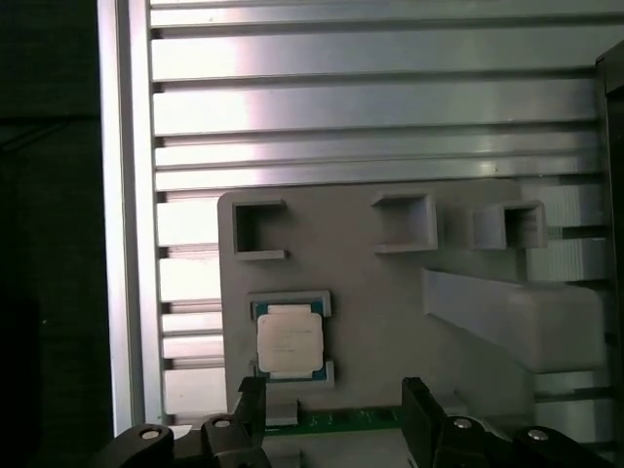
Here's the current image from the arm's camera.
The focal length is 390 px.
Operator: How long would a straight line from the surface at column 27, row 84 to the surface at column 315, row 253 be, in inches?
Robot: 49.2 in.
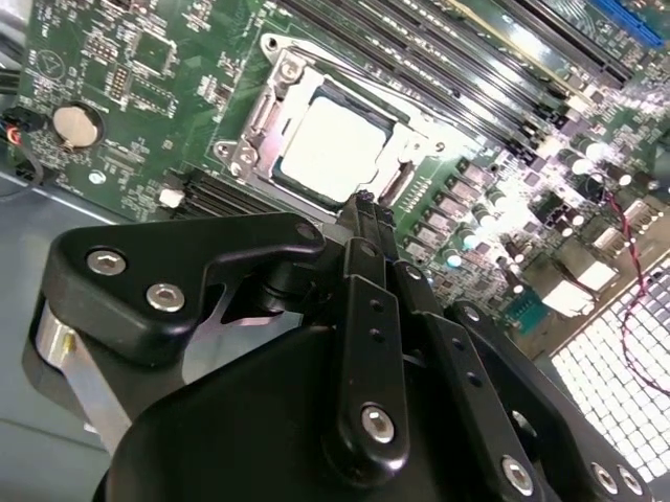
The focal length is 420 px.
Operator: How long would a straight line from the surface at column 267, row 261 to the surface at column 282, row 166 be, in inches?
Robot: 4.4 in.
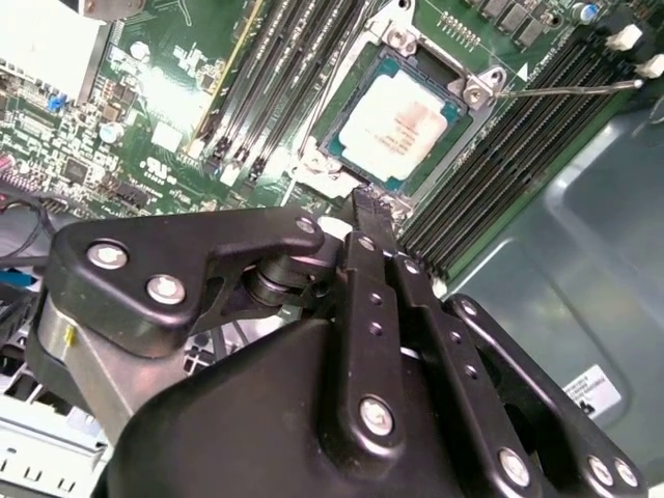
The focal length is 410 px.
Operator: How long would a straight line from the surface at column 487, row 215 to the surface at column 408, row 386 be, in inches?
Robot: 6.8 in.
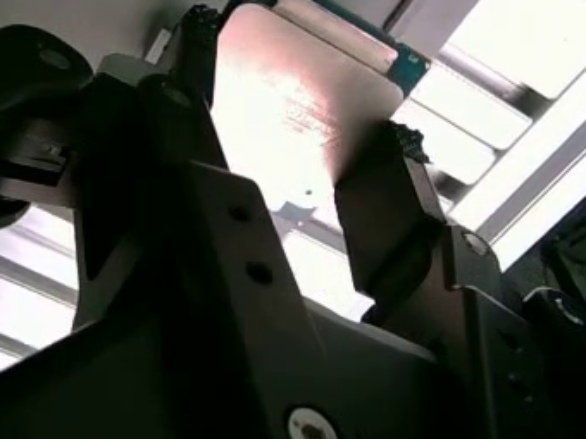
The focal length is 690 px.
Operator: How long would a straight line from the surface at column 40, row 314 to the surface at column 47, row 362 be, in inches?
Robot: 8.8 in.
